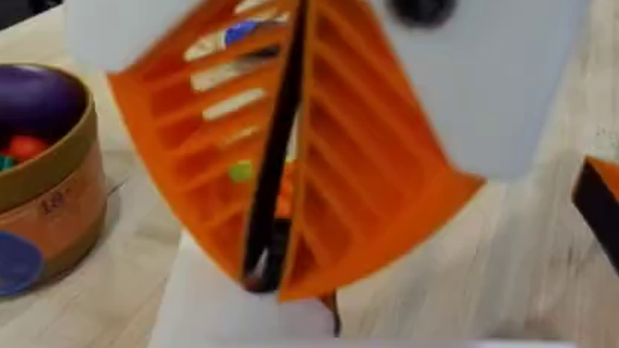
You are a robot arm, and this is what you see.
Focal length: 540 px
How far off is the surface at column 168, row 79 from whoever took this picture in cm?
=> Approx. 12.8 centimeters
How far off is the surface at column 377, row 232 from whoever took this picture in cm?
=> Approx. 12.7 centimeters
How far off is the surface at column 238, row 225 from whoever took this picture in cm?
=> Approx. 14.7 centimeters
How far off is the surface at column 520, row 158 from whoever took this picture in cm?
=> Approx. 10.5 centimeters
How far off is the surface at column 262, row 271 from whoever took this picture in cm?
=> Approx. 15.5 centimeters
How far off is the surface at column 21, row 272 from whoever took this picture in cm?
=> Approx. 33.6 centimeters
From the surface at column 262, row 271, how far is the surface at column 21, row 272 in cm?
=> Approx. 24.3 centimeters
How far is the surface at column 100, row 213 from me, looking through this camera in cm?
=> Approx. 37.7 centimeters
